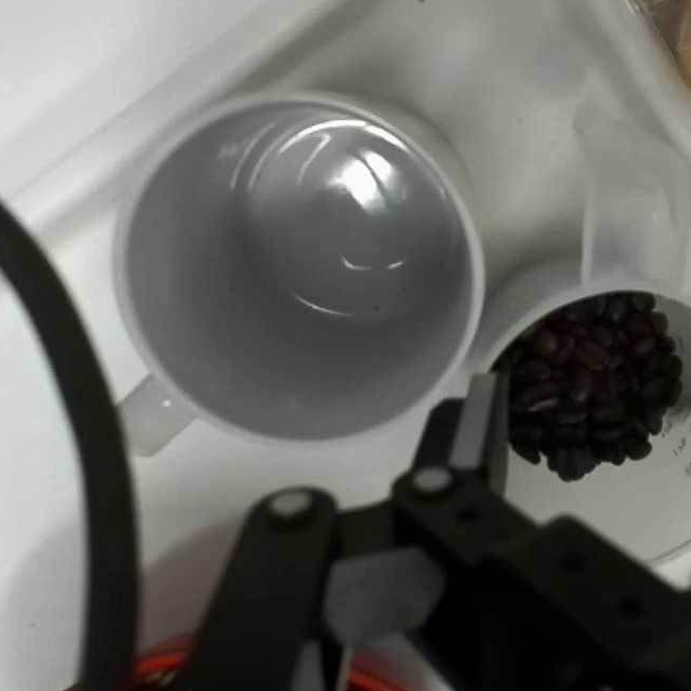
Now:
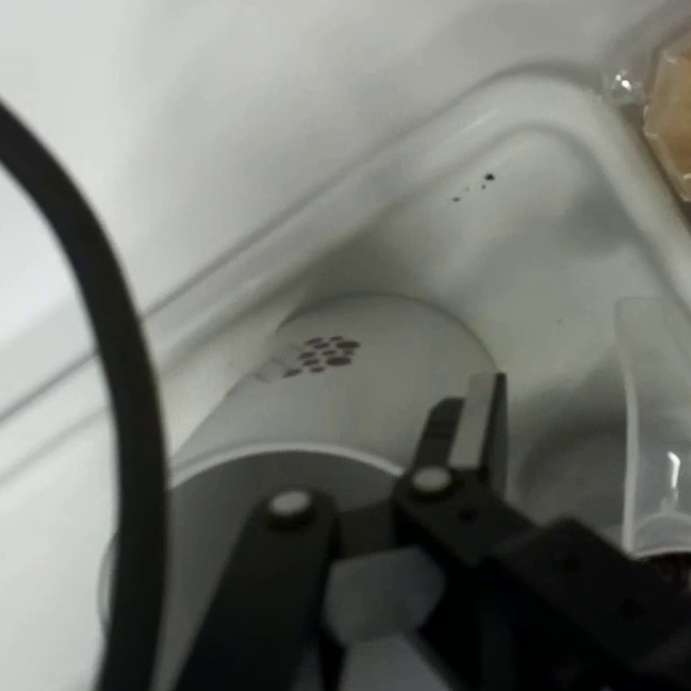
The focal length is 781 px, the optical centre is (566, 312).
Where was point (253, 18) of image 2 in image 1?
out of view
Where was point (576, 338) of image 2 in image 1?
[538, 139]
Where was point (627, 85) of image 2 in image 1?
out of view
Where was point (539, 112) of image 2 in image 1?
out of view
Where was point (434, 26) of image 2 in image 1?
out of view
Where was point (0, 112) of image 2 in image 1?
out of view
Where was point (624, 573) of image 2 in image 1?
on the gripper
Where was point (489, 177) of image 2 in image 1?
out of view
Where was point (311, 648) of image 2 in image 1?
on the gripper
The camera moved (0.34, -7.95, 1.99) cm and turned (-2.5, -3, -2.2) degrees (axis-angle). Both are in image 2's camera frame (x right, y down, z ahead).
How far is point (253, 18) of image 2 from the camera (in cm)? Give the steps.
In image 1: out of view, so can't triangulate
Estimated depth ≈ 21.4 cm
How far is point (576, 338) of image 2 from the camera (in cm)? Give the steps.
In image 1: (538, 139)
Lens distortion: small
Corrected for the turn = (538, 139) rotated by (2.5, 3, 2.2) degrees = (586, 103)
Disparity in y = 103 − 338 = -235 px
Pixels from centre = 103 − 312 = -209 px
Depth = (focal length × move down − pixels from centre × move ahead) ÷ disparity = (781 × (-7.95) − (-209) × 1.99) ÷ (-235) = (-6208.95 − (-415.91)) ÷ (-235) = -5793.04 ÷ (-235) = 24.7 cm
